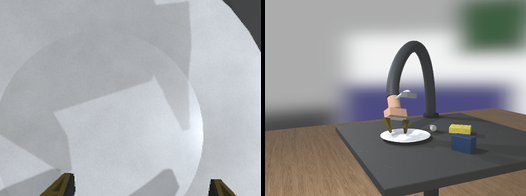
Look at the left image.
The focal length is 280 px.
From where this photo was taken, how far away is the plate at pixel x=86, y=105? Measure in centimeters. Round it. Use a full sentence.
The camera sees the plate at pixel x=86, y=105 at a depth of 16 cm.
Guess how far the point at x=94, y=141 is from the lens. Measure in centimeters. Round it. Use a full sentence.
In this image, the depth of the point at x=94, y=141 is roughly 16 cm.
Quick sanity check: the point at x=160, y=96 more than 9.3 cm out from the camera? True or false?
true
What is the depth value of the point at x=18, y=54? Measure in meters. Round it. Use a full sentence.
The camera is separated from the point at x=18, y=54 by 0.16 m.
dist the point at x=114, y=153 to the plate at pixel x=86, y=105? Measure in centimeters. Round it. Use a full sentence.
Measured point to point, the point at x=114, y=153 and the plate at pixel x=86, y=105 are 3 cm apart.
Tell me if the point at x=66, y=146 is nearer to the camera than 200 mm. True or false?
true
